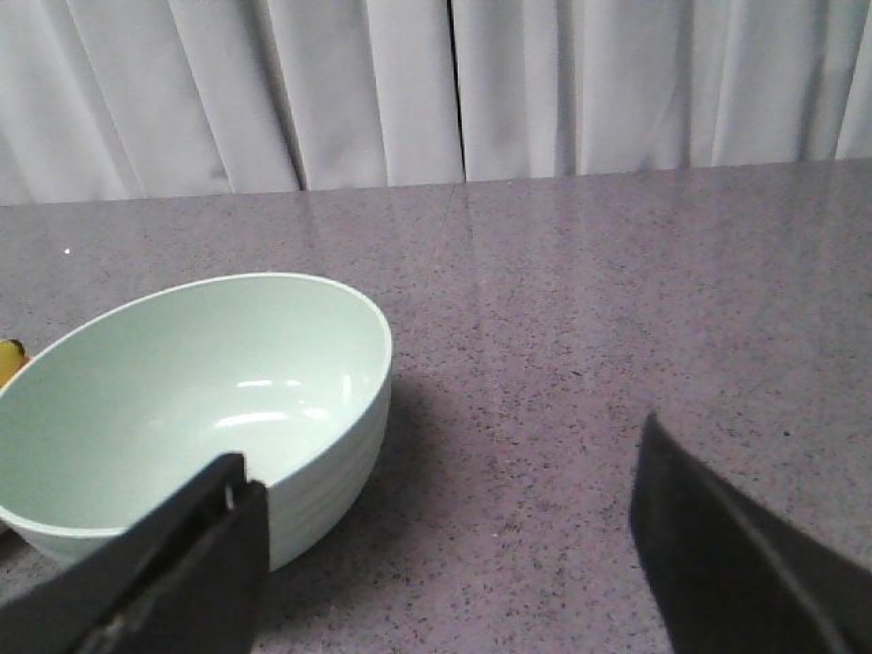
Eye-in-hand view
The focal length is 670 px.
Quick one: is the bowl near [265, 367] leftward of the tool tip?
yes
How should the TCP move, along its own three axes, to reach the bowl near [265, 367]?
left by 4.4 inches, down by 4.4 inches, forward by 11.4 inches
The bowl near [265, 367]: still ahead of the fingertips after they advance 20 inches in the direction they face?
no
